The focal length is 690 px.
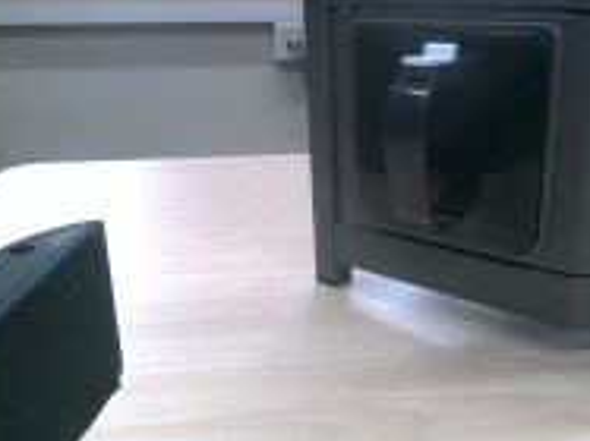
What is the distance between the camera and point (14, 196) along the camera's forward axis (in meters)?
0.456

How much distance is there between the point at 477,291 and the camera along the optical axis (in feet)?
0.809

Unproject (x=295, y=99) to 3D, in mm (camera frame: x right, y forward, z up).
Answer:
(4, 1605, 284)

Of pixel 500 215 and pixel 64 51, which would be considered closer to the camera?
pixel 500 215

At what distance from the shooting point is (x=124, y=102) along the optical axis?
157.8 cm

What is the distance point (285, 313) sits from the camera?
279 millimetres

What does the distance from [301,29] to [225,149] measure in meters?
0.328

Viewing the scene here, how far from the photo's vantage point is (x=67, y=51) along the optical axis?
5.025ft

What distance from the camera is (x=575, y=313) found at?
0.729 feet

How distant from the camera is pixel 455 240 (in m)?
0.246

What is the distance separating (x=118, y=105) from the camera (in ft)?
5.179

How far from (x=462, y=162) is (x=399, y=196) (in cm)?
2.5

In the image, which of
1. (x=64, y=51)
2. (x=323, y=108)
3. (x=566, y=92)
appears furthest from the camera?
(x=64, y=51)

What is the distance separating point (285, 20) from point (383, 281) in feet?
4.348

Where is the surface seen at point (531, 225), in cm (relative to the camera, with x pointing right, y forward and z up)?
(7.9, 22.2, -0.2)

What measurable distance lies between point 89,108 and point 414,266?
1.428m

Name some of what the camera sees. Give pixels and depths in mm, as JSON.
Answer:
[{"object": "recessed black pull handle", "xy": [436, 143], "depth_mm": 218}]

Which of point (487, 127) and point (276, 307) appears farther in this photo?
point (276, 307)
